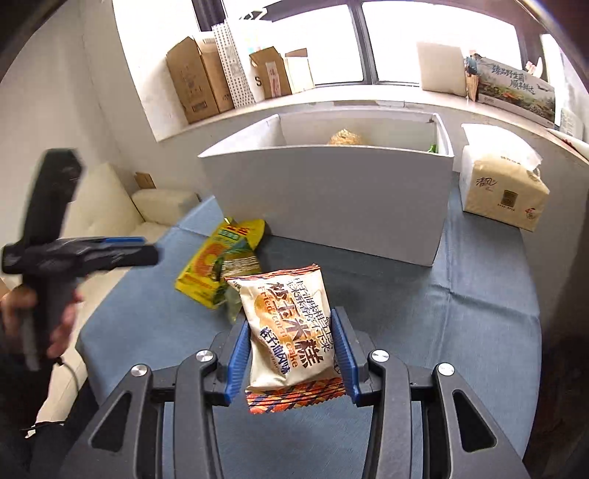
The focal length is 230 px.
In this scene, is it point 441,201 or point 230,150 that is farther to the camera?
point 230,150

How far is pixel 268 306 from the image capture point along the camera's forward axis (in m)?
0.114

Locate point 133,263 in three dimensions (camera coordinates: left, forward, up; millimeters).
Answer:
(120, 142, -7)

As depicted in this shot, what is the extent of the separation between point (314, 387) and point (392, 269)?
0.158 meters

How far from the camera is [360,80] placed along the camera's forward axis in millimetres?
708

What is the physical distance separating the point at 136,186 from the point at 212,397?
1.496 metres

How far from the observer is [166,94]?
0.691 metres

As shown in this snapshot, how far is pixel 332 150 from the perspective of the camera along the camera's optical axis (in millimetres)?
174

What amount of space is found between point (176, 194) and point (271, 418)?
951mm

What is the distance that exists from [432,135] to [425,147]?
0.081ft

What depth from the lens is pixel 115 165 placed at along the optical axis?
96.7cm

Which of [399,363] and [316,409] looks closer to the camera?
[399,363]

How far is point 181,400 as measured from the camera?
2.03 inches

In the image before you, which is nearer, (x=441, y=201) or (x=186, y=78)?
(x=441, y=201)

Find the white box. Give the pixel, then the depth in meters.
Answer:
[331,192], 0.205 meters

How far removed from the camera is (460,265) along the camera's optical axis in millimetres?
193

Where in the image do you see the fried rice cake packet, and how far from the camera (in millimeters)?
(291,332), 107 millimeters

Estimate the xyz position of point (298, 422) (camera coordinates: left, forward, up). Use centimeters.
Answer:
(-0.6, 13.4, -12.4)

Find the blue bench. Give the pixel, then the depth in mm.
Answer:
[479, 313], 150 mm

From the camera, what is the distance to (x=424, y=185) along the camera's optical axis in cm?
15.3
